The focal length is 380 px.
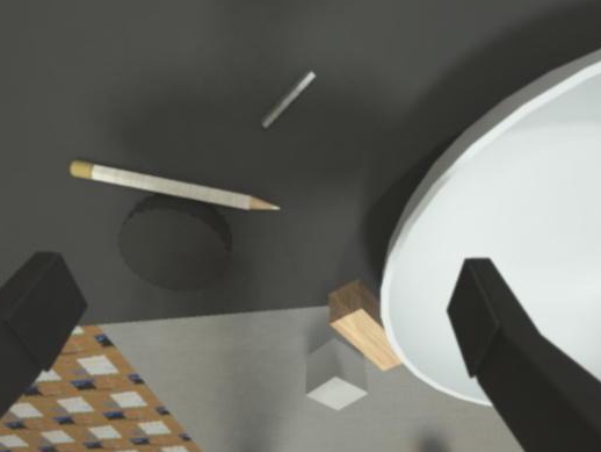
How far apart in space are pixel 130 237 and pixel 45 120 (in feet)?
0.201

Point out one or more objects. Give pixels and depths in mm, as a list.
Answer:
- cube (335, 374): 234 mm
- bowl (556, 222): 189 mm
- block (362, 323): 210 mm
- pencil (166, 186): 179 mm

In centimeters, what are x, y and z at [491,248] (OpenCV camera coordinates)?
(10.0, 1.1, 19.9)

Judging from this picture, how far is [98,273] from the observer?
0.731ft

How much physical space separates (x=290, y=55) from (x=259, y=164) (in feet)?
0.163

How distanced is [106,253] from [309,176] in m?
0.122

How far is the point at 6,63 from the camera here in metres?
0.155

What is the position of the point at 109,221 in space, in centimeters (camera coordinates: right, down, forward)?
(-9.9, -0.3, 20.0)

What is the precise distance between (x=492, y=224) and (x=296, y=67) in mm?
122

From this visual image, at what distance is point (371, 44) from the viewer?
0.147 metres

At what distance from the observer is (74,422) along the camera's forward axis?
156.9 cm

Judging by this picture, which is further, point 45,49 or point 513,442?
point 513,442

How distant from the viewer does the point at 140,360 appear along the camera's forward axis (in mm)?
276

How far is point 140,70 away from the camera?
0.155 meters

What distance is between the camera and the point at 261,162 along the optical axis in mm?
178

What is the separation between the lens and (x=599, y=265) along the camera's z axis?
0.203 meters
